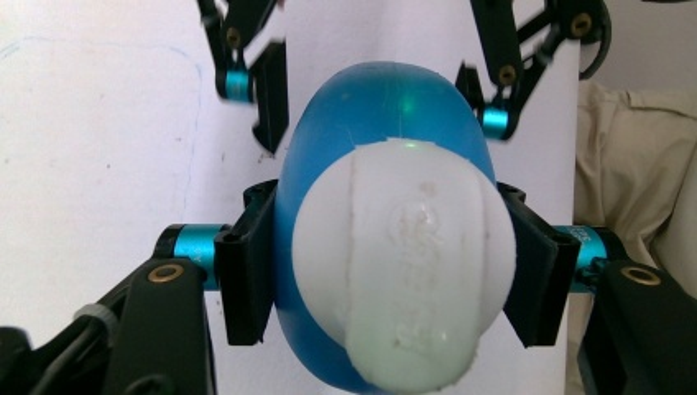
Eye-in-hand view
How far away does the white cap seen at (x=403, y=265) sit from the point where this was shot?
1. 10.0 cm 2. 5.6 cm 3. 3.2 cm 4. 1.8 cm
2
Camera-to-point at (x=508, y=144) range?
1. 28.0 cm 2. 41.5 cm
1
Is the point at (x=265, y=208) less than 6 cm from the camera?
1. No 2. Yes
1
